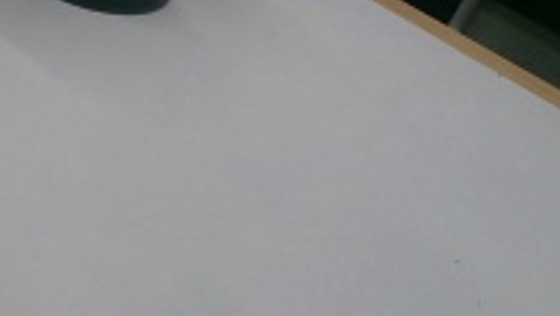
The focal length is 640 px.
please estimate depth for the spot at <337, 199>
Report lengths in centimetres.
25.3 cm
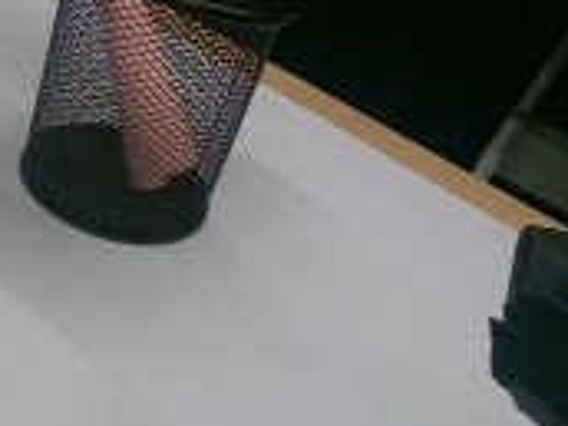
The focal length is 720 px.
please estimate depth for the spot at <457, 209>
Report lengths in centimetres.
42.2 cm
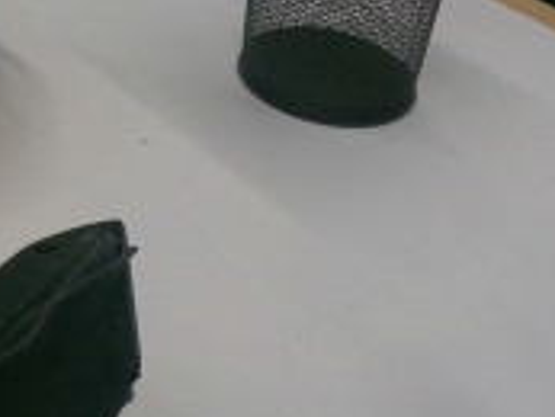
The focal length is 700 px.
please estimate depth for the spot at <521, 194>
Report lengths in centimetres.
27.4 cm
